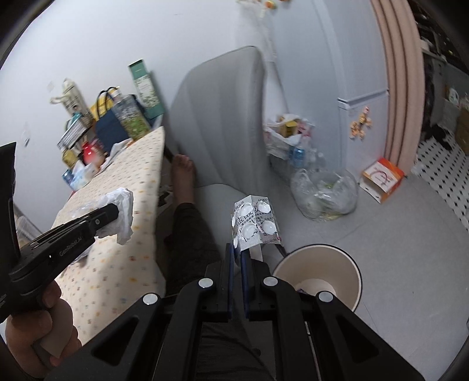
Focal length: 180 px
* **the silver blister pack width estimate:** 0.031 m
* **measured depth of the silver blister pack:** 0.117 m
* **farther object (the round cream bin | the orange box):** the orange box
